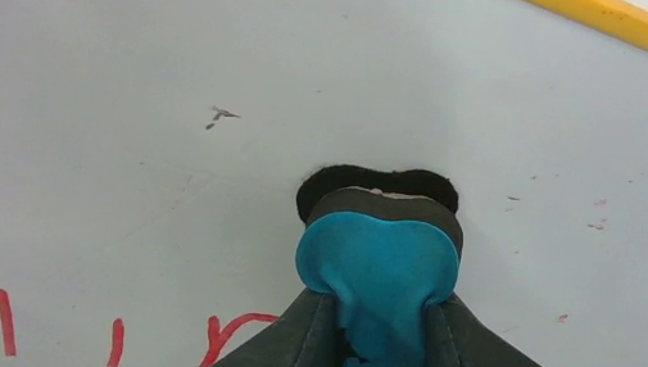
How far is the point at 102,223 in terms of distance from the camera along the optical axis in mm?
160

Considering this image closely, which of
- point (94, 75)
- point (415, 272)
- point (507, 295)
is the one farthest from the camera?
point (507, 295)

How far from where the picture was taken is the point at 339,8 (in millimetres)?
129

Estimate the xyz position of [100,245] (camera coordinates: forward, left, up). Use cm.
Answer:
(16.4, 6.2, -1.8)

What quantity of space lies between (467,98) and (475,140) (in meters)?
0.012

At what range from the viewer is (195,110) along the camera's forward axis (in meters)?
0.143

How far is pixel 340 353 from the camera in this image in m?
0.122

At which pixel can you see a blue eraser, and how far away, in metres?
[377,267], 0.115 metres

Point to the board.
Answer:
(109, 68)

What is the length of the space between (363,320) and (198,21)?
76 mm

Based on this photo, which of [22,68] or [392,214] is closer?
[392,214]

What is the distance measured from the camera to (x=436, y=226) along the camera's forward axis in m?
0.112

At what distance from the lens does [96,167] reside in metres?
0.152

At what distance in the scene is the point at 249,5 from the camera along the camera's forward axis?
12.9 cm

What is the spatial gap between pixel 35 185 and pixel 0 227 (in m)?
0.019

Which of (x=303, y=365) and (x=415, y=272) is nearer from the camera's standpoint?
(x=303, y=365)

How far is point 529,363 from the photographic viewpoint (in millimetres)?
82

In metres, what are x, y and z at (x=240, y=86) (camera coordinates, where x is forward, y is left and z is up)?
(0.139, 0.019, 0.023)
